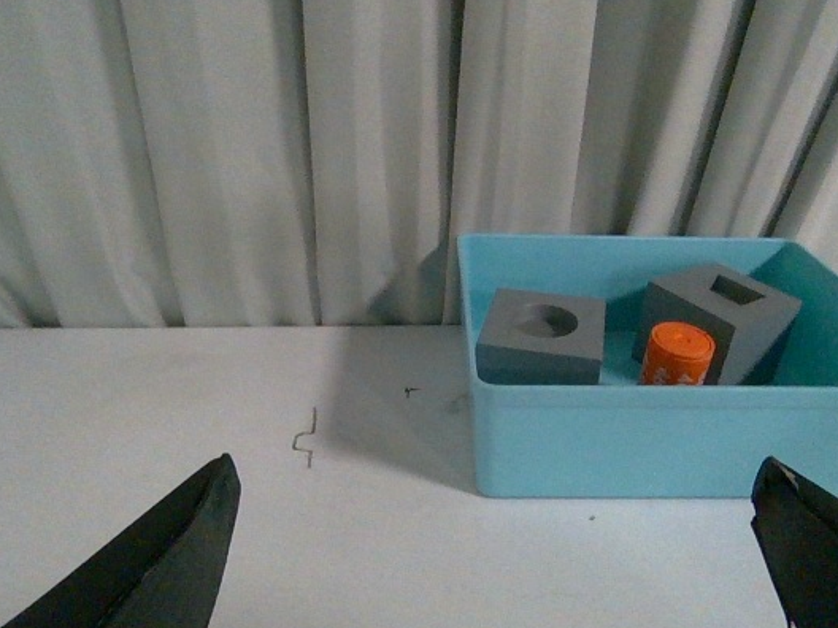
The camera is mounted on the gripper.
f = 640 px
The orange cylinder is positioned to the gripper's right.
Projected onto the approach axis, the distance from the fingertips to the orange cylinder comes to 30.2 cm.
